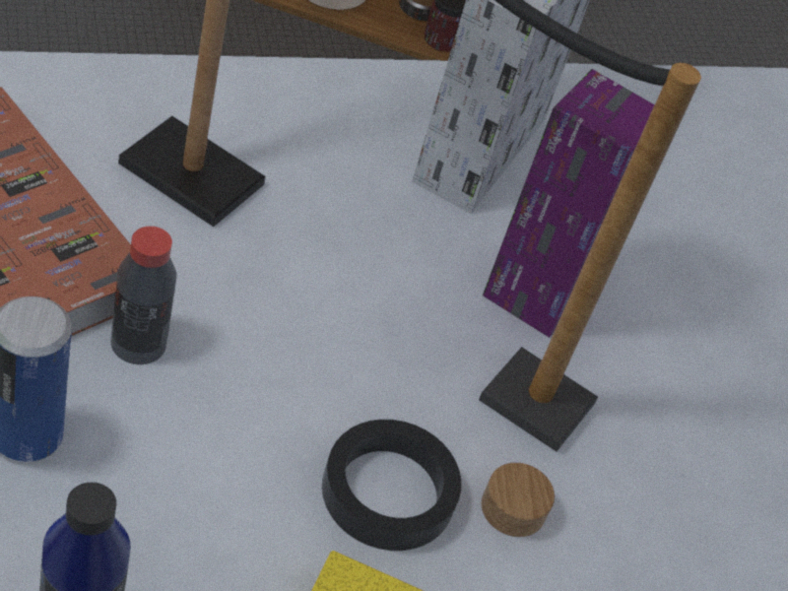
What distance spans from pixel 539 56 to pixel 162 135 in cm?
33.8

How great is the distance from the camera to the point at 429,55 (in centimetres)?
280.1

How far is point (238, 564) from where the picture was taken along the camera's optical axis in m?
1.124

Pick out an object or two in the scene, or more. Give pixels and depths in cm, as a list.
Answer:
- box [565, 199]: 122.9 cm

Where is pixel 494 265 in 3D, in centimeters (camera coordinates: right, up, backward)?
(8.5, 2.5, -131.6)

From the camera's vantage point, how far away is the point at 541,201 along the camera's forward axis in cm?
124.4

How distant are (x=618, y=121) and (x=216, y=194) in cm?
36.2

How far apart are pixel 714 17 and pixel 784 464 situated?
1.943 m

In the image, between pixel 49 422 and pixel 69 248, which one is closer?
pixel 49 422

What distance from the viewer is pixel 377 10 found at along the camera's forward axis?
2855 mm

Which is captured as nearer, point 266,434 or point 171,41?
point 266,434

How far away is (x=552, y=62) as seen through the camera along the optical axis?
1392mm

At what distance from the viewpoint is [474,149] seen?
1359 mm

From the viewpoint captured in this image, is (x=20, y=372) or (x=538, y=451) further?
(x=538, y=451)

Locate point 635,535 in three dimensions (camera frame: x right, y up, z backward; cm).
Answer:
(18.9, -18.7, -121.4)

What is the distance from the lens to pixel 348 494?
45.44 inches

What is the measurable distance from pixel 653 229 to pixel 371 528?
46.2 centimetres

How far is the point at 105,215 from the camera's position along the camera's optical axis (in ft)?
4.178
